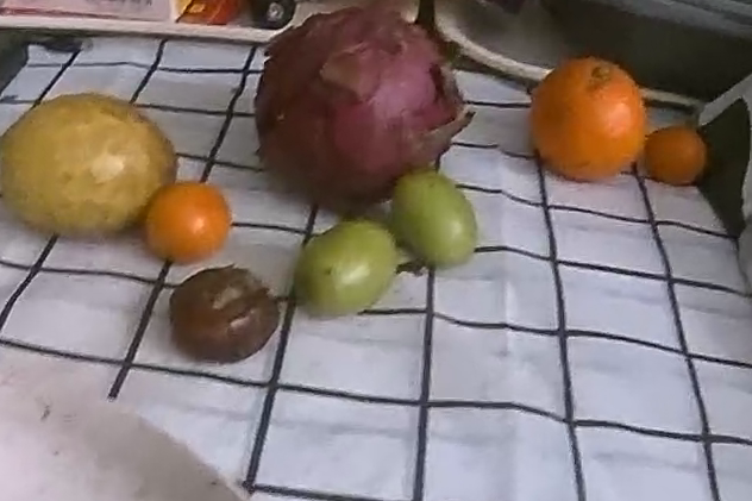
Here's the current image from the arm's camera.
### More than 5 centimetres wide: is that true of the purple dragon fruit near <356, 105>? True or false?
true

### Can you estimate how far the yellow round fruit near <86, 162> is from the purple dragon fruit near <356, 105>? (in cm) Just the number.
9.5

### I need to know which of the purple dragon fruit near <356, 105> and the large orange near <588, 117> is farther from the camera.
large orange

